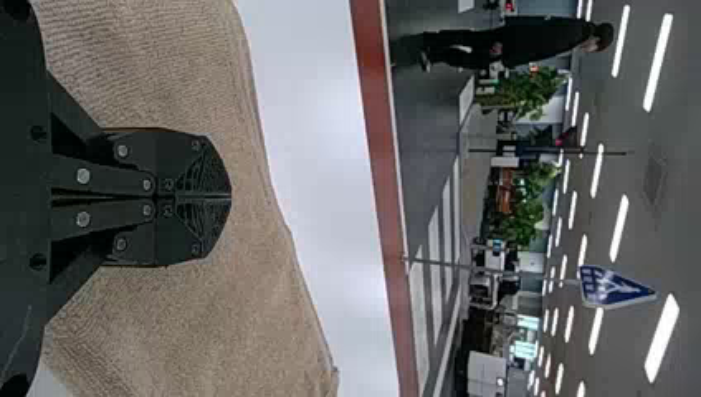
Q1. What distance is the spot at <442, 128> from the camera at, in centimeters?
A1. 525

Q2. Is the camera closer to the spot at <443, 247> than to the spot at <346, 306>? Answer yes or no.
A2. No

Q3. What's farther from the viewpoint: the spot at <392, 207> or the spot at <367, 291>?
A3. spot at <392, 207>

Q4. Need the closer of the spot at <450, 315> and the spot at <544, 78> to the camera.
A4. spot at <450, 315>

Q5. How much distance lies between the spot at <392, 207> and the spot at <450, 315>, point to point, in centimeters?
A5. 434

